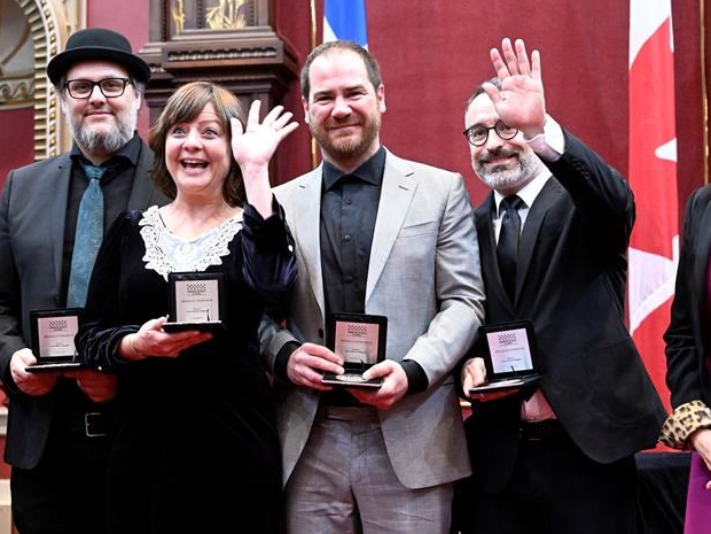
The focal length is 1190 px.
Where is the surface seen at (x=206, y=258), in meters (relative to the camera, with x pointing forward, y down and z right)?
(2.48, -0.02, -0.31)

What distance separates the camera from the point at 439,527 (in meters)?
2.50

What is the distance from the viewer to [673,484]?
322 cm

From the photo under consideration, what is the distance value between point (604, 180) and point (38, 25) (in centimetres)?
394

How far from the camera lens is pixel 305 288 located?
2.60 metres

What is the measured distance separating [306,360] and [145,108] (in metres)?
3.14

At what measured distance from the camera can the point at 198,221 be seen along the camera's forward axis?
2583 millimetres

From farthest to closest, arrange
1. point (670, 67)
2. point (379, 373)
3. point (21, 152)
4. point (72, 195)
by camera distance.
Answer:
point (21, 152)
point (670, 67)
point (72, 195)
point (379, 373)

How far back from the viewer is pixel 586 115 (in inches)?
202

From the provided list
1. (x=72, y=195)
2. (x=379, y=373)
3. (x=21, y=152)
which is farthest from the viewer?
(x=21, y=152)

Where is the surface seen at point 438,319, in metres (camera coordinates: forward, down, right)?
(2.54, 0.11, 0.18)

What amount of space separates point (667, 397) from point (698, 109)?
124cm

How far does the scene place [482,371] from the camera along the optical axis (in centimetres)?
253

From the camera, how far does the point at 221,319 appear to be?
2.32 metres

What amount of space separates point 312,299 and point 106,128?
0.69 metres

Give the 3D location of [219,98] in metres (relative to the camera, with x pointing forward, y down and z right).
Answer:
(2.59, -0.37, -0.30)

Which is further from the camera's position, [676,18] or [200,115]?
[676,18]

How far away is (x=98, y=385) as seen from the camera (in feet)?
8.46

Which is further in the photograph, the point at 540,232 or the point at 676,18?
the point at 676,18

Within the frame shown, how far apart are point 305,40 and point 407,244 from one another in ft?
9.48

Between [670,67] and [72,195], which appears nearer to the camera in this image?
[72,195]

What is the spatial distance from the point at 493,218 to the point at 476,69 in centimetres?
260

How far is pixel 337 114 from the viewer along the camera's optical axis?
2575 mm
